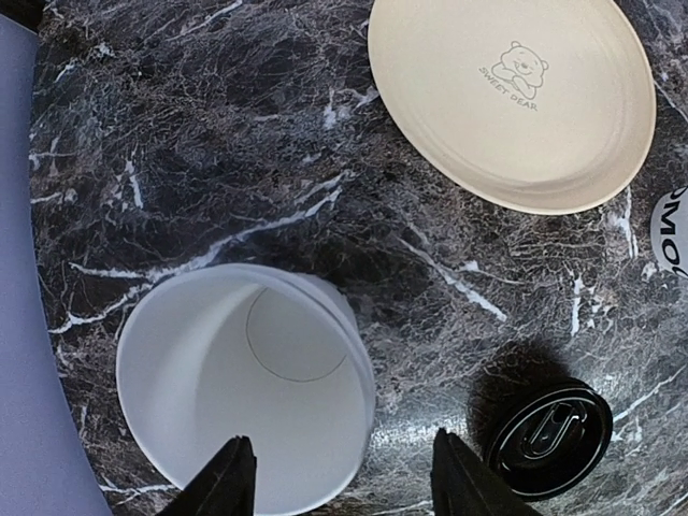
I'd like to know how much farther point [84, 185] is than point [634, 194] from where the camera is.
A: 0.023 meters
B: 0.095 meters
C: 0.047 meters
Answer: C
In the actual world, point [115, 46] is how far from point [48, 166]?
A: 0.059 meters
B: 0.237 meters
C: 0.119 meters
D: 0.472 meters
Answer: C
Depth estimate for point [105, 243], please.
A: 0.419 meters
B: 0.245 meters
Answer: B
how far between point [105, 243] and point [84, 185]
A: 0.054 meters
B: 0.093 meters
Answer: A
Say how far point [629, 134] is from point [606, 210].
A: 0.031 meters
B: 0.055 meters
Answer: B
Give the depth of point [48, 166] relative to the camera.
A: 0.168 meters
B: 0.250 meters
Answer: B
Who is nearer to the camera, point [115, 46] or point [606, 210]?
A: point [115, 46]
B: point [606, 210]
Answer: B
